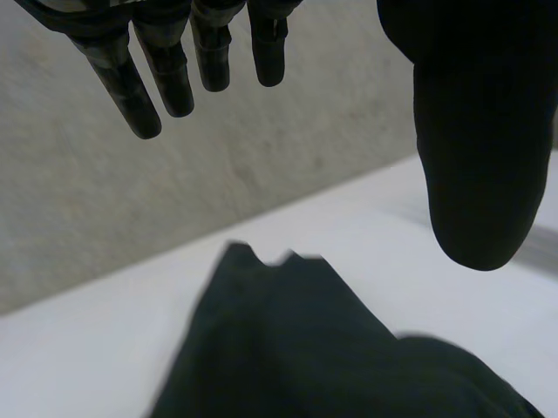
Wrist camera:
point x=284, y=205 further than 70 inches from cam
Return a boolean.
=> false
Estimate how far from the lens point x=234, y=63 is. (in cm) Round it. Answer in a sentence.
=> The depth of point x=234, y=63 is 68 centimetres.
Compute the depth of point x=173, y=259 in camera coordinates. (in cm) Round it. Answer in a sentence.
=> From the viewpoint of this photo, point x=173, y=259 is 69 centimetres away.
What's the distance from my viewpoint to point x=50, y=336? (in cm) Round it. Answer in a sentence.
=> The range from the camera to point x=50, y=336 is 52 centimetres.
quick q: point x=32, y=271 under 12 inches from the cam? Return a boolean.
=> false
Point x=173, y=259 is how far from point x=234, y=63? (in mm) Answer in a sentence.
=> The segment joining point x=234, y=63 and point x=173, y=259 has a length of 411 millimetres.
